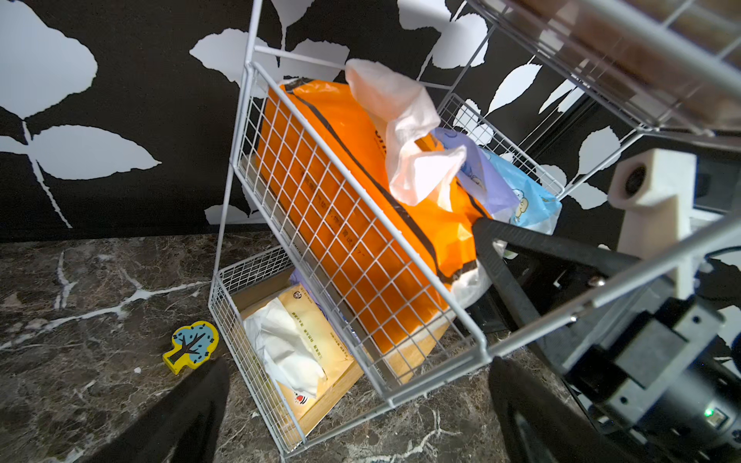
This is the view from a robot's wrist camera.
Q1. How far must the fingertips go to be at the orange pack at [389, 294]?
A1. 6.3 cm

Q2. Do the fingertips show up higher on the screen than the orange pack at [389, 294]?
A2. no

